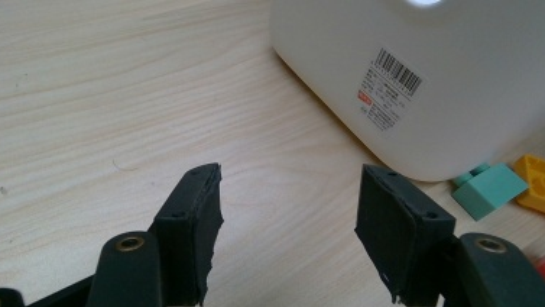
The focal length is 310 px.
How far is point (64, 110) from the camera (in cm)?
18.5
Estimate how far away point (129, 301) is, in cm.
4.9
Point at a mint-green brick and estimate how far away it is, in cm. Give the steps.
Pixel: (490, 184)
Edge pixels: (461, 204), (510, 171)
Size in the image = sqrt((510 - 461)**2 + (204 - 171)**2) = 59 px
True size ~ 3.4 cm
Depth = focal length * true size / size in the image = 310 * 3.4 / 59 = 17.9 cm
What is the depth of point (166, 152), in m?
0.175
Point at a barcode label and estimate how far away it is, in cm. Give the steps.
Pixel: (401, 76)
Edge pixels: (377, 56), (417, 88)
Size in the image = sqrt((417 - 377)**2 + (88 - 56)**2) = 51 px
True size ~ 2.3 cm
Depth = focal length * true size / size in the image = 310 * 2.3 / 51 = 14.0 cm
